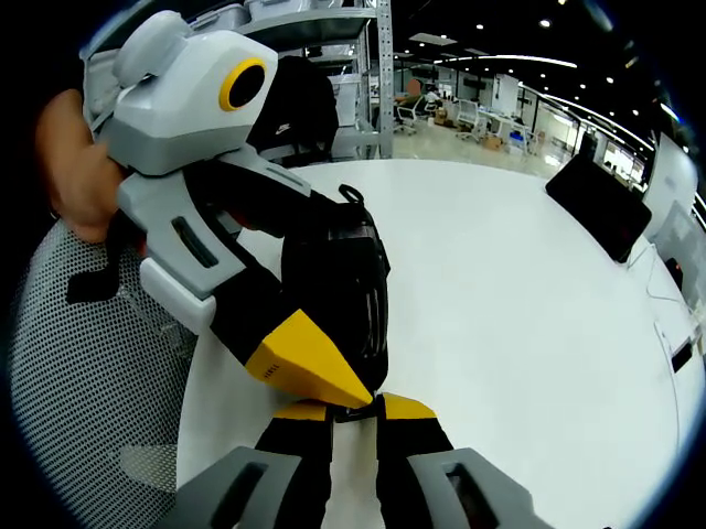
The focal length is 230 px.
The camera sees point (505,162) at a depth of 2361mm.
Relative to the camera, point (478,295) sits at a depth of 175mm.
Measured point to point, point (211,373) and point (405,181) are 341mm apart.
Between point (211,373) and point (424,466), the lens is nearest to point (424,466).
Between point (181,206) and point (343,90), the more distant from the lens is point (343,90).
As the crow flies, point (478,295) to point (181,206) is 207mm.
